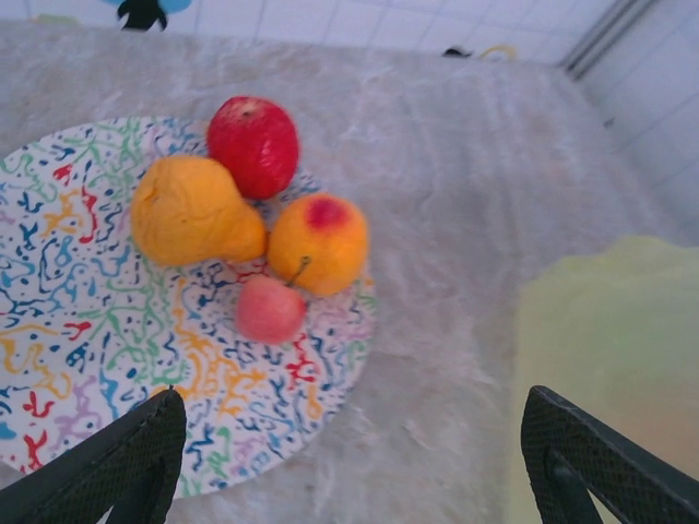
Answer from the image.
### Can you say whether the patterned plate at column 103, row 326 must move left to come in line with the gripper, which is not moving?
No.

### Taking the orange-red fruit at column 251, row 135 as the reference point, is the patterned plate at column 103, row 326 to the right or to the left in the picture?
Left.

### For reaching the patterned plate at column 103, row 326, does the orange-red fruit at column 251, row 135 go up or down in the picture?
Down.

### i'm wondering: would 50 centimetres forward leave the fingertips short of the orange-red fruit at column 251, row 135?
No.

